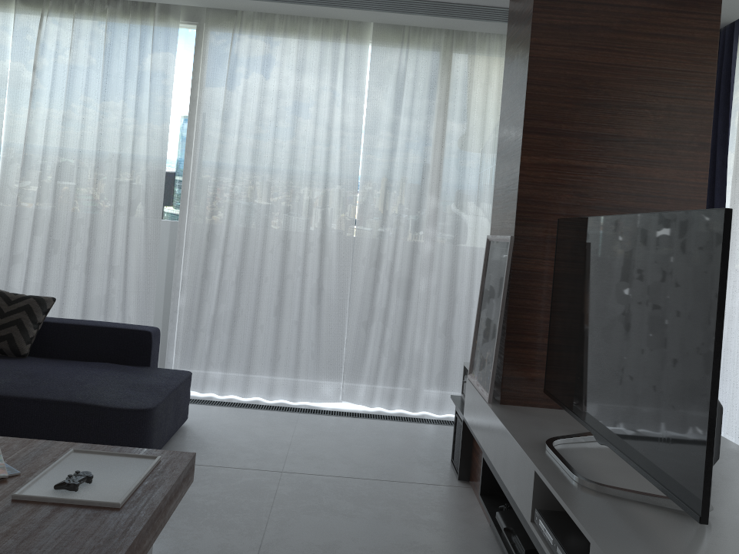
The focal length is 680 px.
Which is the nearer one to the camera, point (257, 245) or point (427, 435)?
point (427, 435)

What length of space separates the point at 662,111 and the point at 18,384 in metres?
3.13

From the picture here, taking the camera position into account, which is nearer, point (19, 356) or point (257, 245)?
point (19, 356)

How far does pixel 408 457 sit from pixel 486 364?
920 mm

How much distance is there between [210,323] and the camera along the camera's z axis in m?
4.53

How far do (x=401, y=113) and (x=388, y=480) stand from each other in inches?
92.7

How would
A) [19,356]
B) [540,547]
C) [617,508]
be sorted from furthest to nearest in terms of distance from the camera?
1. [19,356]
2. [540,547]
3. [617,508]

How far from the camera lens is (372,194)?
4510 millimetres

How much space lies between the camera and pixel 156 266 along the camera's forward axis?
453 centimetres

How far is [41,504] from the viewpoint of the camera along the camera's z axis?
75.6 inches

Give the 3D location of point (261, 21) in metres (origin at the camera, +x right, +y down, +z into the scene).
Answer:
(-0.72, -1.71, 4.41)

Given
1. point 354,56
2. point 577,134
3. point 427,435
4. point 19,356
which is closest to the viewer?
point 577,134

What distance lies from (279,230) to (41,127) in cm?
175

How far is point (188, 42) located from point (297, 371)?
236 cm

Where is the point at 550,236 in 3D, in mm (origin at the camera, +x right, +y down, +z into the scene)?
(757, -171, 2839)

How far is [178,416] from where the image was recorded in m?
3.64

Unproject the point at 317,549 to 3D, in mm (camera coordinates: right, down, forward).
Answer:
(-192, 989, 2570)

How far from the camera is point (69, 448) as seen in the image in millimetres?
2372

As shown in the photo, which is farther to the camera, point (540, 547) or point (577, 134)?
point (577, 134)

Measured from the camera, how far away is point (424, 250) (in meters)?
4.54

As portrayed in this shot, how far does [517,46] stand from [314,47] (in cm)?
185

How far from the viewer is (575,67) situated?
2.80m

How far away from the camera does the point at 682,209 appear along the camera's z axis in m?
2.85
